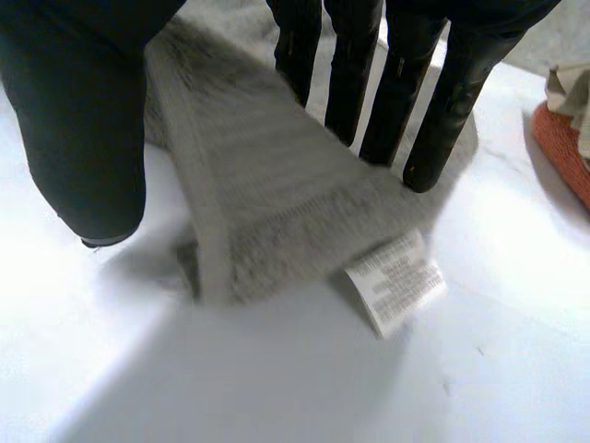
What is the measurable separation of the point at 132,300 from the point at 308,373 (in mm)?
61

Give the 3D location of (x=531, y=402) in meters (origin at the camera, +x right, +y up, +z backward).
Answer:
(0.083, -0.064, -0.125)

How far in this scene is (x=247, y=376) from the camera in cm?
10.9

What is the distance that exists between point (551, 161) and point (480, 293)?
7.31 inches

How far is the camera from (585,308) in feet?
0.551

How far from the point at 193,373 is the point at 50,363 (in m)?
0.039

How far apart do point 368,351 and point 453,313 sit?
0.148 feet

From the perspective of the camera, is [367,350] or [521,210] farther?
[521,210]

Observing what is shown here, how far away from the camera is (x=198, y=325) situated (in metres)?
0.117

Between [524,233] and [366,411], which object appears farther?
[524,233]

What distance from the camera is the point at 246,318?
0.401 ft

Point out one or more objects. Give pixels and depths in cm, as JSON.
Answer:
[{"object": "white label", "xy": [396, 281], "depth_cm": 14.4}]

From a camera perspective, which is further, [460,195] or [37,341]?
[460,195]

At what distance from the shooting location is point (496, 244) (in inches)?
7.41

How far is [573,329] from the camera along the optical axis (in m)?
0.156

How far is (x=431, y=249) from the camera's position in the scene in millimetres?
172

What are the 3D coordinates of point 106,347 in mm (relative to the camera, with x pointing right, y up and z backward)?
(-54, -38, -106)

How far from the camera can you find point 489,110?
347 mm
